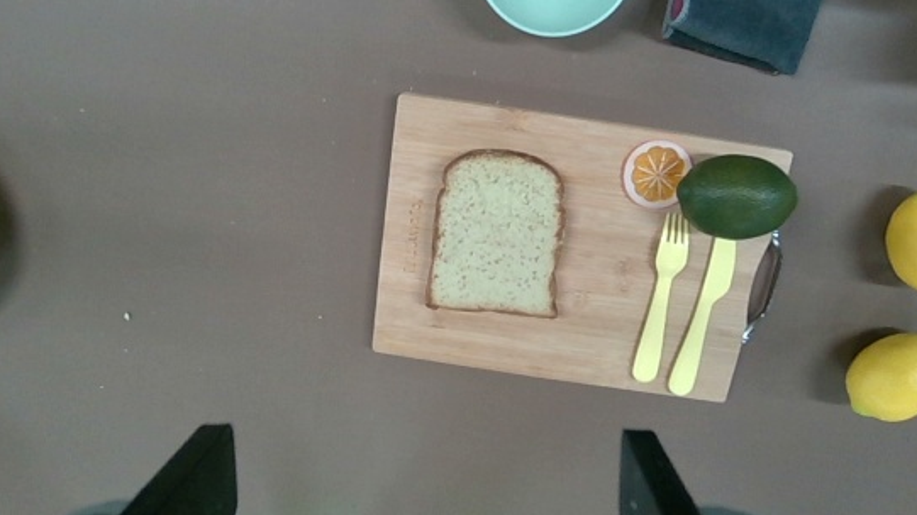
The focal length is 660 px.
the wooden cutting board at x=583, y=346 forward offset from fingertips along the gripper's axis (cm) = 41.7
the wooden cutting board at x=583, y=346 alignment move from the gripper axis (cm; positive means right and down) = [+11.1, +11.6]
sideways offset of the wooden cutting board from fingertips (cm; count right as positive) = +11.1
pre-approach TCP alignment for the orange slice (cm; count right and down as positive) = [+16.1, -4.9]
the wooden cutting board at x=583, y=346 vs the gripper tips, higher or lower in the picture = higher
